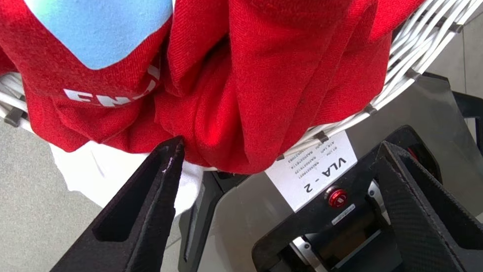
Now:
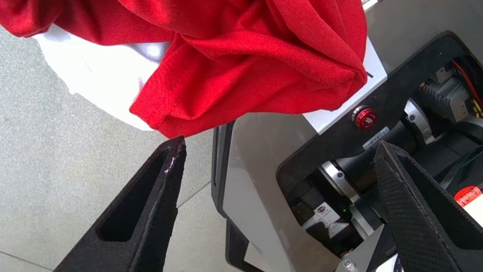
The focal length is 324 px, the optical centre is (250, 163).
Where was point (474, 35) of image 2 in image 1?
[426, 128]
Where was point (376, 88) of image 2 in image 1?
[347, 171]
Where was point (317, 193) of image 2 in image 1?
[285, 264]
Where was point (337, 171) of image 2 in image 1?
[303, 243]
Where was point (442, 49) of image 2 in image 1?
[401, 138]
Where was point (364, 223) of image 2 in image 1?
out of view
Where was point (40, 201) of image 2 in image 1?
out of view
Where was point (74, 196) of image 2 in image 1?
[10, 265]
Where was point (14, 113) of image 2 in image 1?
out of view
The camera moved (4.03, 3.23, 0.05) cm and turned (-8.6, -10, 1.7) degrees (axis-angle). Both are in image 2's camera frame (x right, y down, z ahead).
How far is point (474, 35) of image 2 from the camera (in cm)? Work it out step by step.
Same point in image 1: (426, 128)
Lens distortion: too large to triangulate
Depth by eye ~ 35.2 cm
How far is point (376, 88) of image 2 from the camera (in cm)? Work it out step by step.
Same point in image 1: (347, 171)
Lens distortion: small
Corrected for the turn = (347, 171) rotated by (8.6, 10, -1.7) degrees = (413, 117)
Parallax in x = 413 - 376 = 37 px
Pixels from centre = 413 - 250 = 163 px
Depth = (focal length * move right - pixels from centre * move ahead) / parallax = (324 * 4.03 - 163 * 0.05) / 37 = (1305.72 - 8.15) / 37 = 1297.57 / 37 = 35.1 cm
